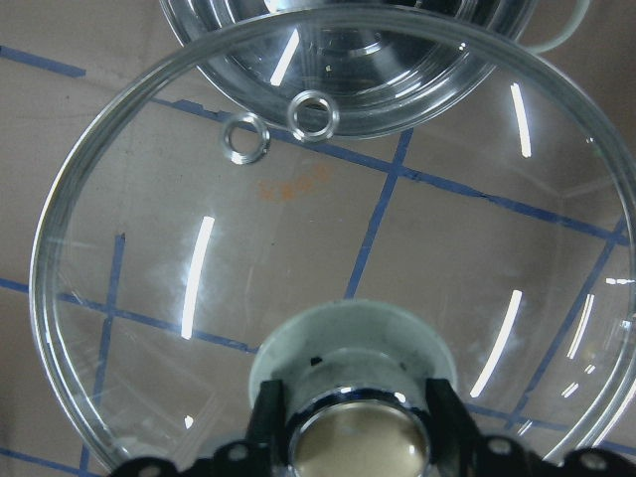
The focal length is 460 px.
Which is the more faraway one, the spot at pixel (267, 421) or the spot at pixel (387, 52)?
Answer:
spot at pixel (387, 52)
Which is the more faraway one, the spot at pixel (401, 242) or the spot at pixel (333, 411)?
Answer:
spot at pixel (401, 242)
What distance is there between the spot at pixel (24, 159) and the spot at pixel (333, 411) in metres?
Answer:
0.46
